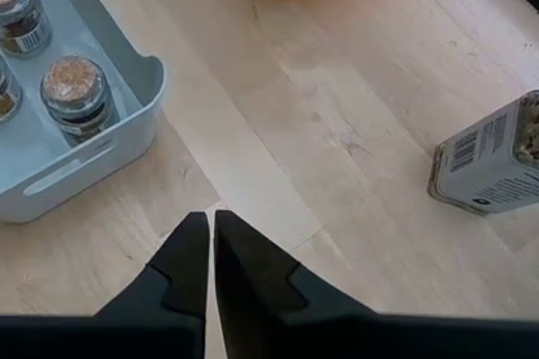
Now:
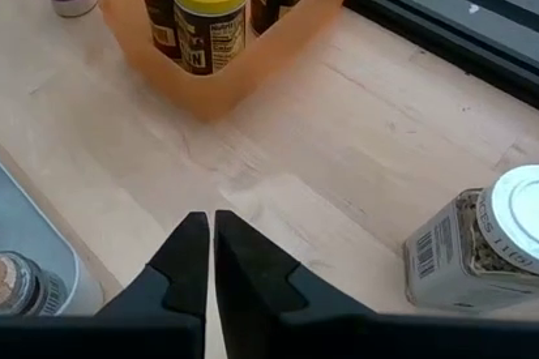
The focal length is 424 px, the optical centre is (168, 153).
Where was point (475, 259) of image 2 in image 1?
[526, 147]
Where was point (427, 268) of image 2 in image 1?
[463, 162]
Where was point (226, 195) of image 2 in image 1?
[285, 69]
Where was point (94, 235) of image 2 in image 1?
hidden
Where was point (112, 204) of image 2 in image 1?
[174, 52]
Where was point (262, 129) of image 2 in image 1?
[332, 18]
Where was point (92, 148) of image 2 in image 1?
out of view
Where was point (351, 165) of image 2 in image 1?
[407, 69]
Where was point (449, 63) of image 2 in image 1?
out of view
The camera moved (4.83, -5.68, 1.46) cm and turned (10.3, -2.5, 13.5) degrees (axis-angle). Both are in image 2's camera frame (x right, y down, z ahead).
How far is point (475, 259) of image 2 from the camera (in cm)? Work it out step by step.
Match in image 1: (526, 147)
Lens distortion: small
Without the rotation = (526, 147) rotated by (-10.3, 2.5, -13.5) degrees = (554, 135)
Parallax in y = 135 − 259 = -124 px
Pixels from centre = 135 − 153 = -18 px
Depth = (focal length × move down − pixels from centre × move ahead) / parallax = (424 × (-5.68) − (-18) × 1.46) / (-124) = (-2408.32 − (-26.28)) / (-124) = -2382.04 / (-124) = 19.2 cm
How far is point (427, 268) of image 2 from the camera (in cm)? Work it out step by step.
Match in image 1: (463, 162)
Lens distortion: small
Without the rotation = (463, 162) rotated by (-10.3, 2.5, -13.5) degrees = (496, 165)
Parallax in y = 165 − 268 = -103 px
Pixels from centre = 165 − 153 = 12 px
Depth = (focal length × move down − pixels from centre × move ahead) / parallax = (424 × (-5.68) − 12 × 1.46) / (-103) = (-2408.32 − 17.52) / (-103) = -2425.84 / (-103) = 23.6 cm
